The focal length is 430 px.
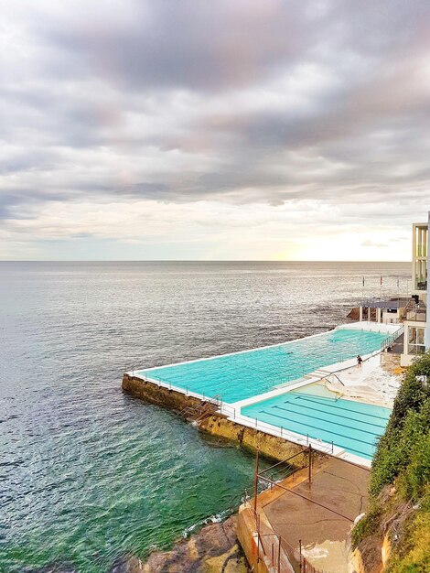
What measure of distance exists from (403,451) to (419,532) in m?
3.75

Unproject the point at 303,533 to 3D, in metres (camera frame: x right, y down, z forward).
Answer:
(2.82, 7.88, 13.76)

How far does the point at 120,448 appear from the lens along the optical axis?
24828 millimetres

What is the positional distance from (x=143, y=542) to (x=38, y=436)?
13.1 m

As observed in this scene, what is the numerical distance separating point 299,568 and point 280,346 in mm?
34102

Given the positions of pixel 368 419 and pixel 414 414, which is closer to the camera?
pixel 414 414

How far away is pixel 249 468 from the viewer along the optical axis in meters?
22.0

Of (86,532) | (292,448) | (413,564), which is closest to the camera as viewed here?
(413,564)

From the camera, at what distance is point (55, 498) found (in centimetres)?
1981

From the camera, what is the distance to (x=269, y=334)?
61.4m

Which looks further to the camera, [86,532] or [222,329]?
[222,329]

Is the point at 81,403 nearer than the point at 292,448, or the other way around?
the point at 292,448

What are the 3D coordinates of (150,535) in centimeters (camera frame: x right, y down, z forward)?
(-252, 969, 1678)

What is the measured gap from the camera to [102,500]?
19.5m

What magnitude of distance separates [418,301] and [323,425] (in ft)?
48.0

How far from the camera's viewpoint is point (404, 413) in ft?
47.2

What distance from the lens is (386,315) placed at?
5700 cm

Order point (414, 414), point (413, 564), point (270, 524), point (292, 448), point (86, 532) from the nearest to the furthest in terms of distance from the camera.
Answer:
point (413, 564)
point (414, 414)
point (270, 524)
point (86, 532)
point (292, 448)

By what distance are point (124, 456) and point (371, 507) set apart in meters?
15.6

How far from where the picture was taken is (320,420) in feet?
82.4

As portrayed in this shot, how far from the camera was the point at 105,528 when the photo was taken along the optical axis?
57.4 feet

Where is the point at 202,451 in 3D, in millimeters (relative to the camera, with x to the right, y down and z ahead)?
(-687, 9182, 23922)

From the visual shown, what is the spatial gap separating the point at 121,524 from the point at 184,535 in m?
2.93
